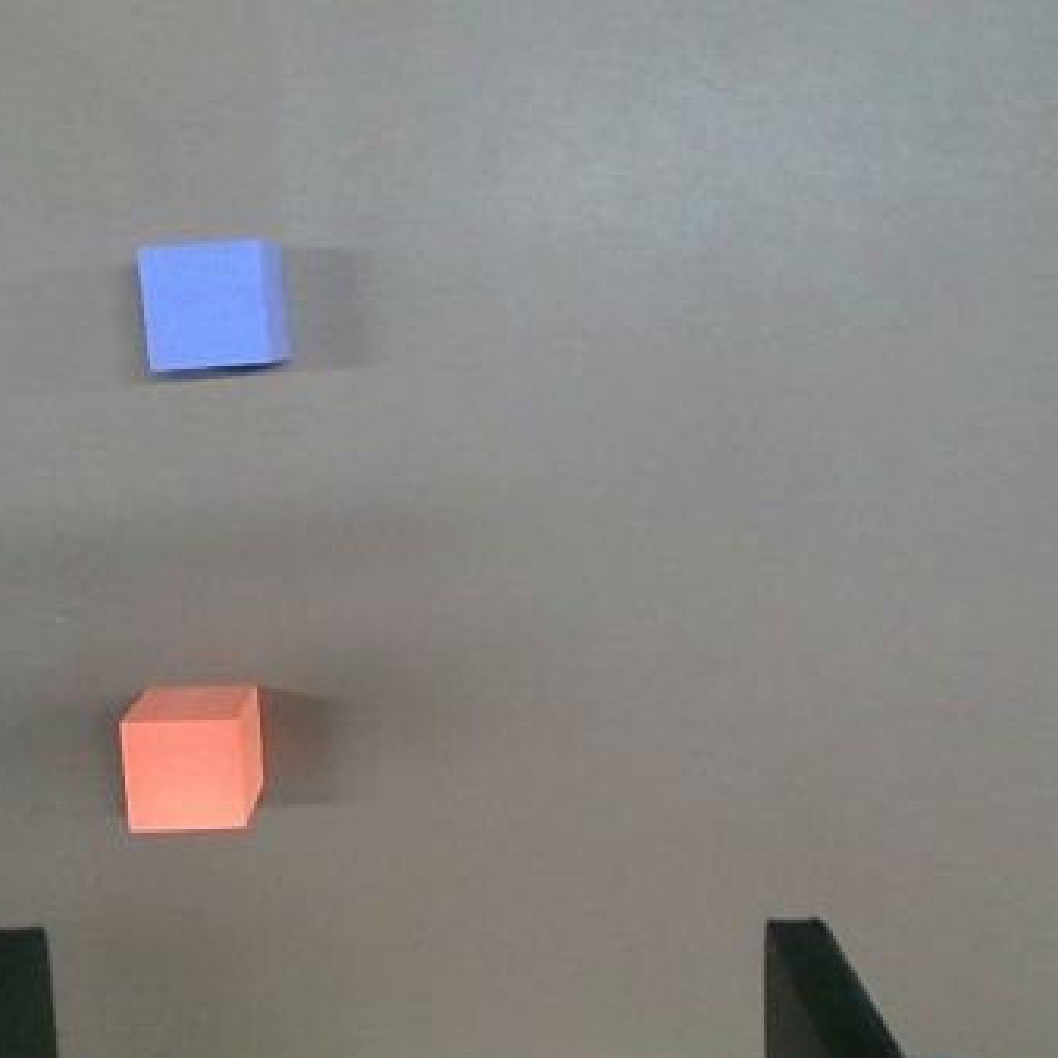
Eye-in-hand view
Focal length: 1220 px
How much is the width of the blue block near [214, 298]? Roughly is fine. Around 67 millimeters, I'd say.
